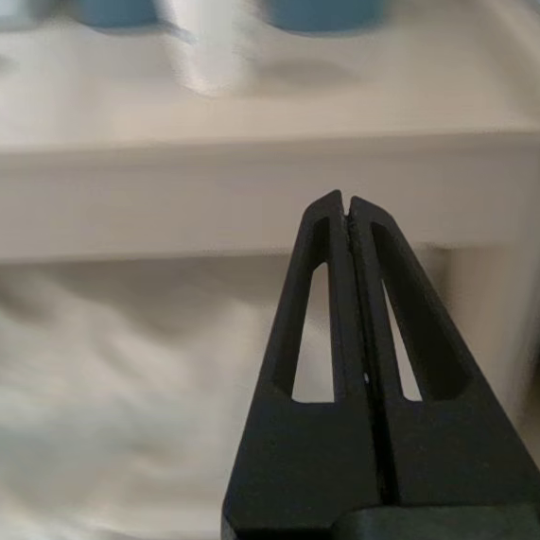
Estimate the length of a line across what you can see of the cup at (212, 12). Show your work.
Actual size ≈ 7.1 cm
Opposite edges: (159, 11), (257, 14)
Apparent size = √((257 - 159)² + (14 - 11)²) = 98 px
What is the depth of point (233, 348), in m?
0.685
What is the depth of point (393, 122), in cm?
42.3
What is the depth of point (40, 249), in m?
0.478
